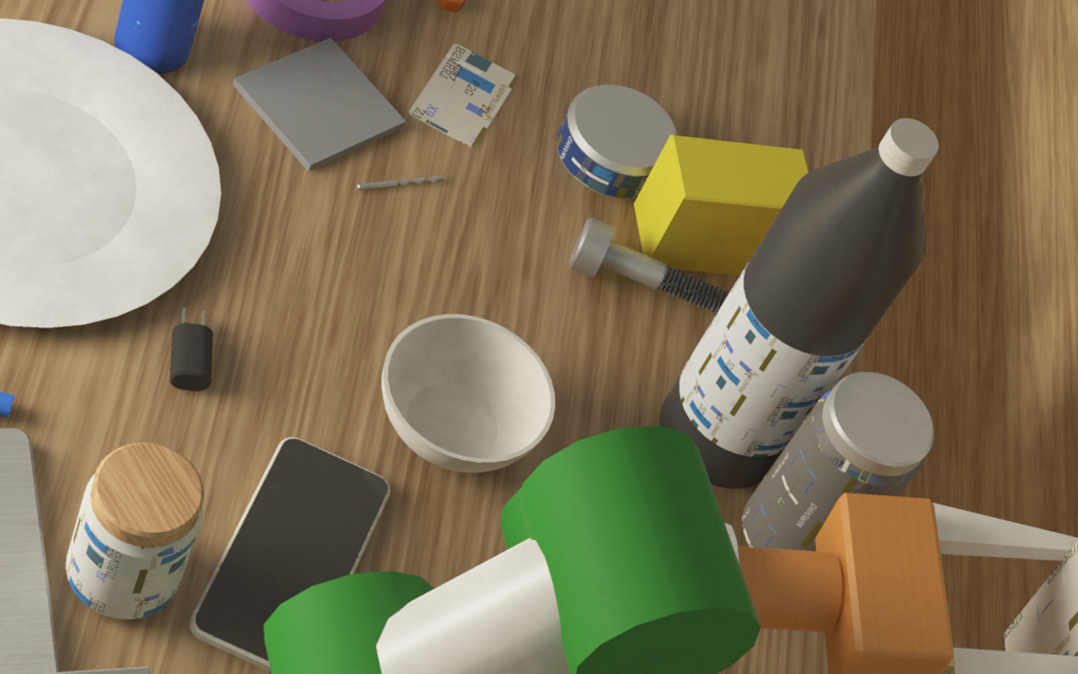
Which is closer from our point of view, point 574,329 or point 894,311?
point 574,329

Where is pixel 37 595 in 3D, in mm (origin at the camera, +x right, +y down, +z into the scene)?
(-287, 148, 1305)

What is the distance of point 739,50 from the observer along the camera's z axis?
177.3 cm

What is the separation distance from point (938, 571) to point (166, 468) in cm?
43.8

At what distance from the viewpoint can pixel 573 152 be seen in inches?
63.92

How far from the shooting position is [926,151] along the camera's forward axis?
1.302 metres

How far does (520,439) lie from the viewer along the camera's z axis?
4.805 feet

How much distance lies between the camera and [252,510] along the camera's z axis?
138.5 centimetres

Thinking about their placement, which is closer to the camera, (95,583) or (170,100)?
(95,583)

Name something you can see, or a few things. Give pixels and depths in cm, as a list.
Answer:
- can (613, 139): 162.5 cm

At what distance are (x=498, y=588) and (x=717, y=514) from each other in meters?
0.111

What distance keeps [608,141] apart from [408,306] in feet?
0.674

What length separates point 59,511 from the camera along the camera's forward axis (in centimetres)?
135.4

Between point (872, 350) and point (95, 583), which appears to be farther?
point (872, 350)

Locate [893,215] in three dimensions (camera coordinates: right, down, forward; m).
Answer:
(0.206, -0.071, 1.323)

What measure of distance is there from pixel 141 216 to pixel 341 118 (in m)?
0.176

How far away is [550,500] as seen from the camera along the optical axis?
3.575ft

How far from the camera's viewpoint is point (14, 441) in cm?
135.9
